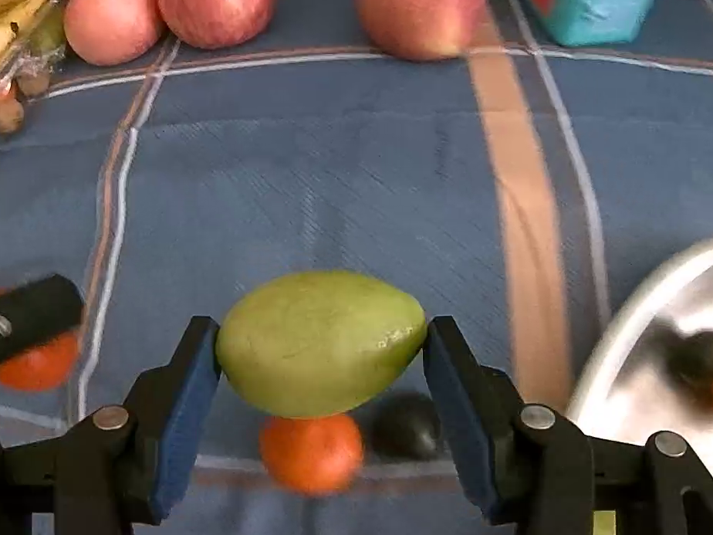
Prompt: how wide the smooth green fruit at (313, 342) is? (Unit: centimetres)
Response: Roughly 3.5 cm.

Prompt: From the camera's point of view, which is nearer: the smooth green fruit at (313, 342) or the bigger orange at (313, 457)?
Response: The smooth green fruit sits closer.

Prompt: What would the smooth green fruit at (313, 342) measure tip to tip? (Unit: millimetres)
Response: About 51 mm, I think.

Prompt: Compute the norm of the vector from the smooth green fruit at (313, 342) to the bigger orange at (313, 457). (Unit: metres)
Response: My estimate is 0.071 m.

